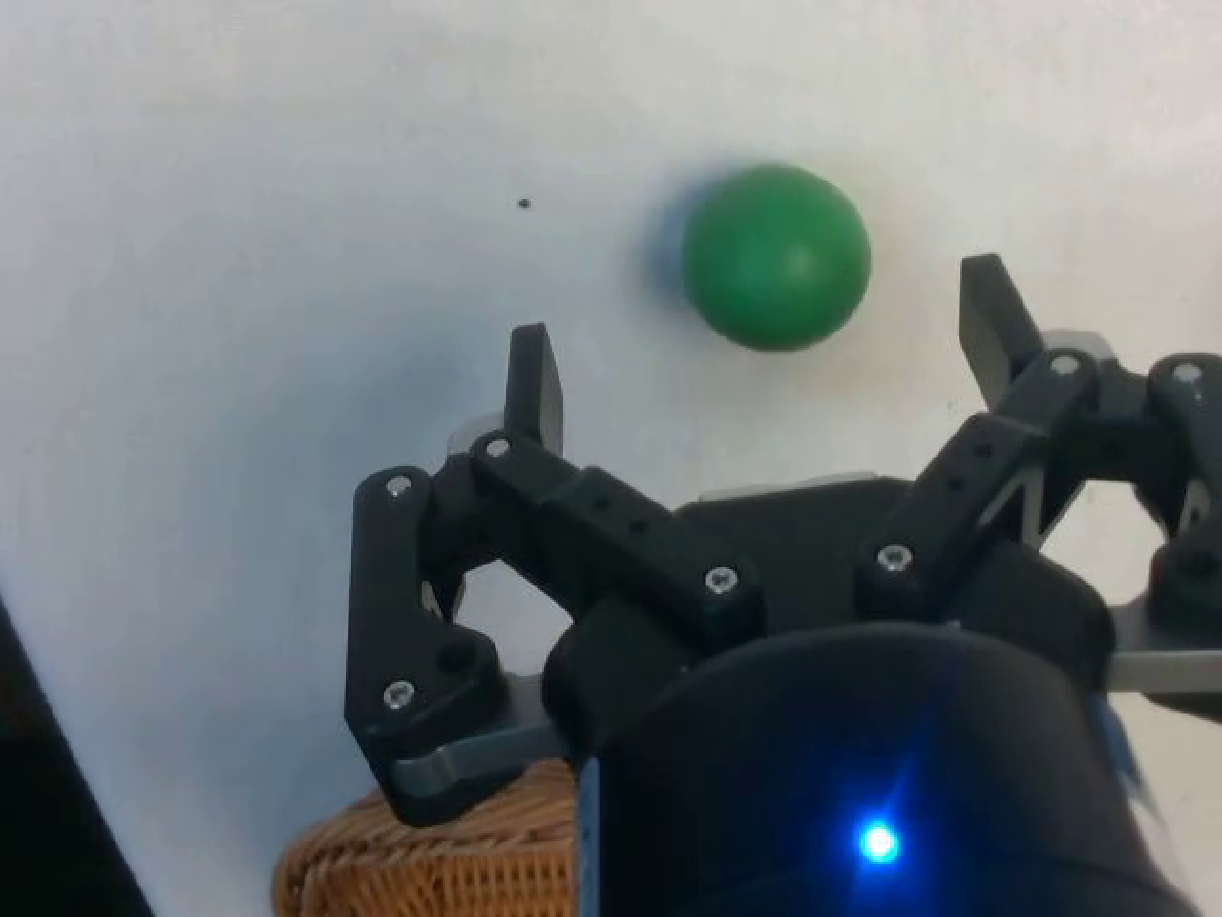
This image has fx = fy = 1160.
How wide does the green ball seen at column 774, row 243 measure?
around 4.3 cm

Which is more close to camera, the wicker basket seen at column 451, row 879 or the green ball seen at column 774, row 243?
the green ball

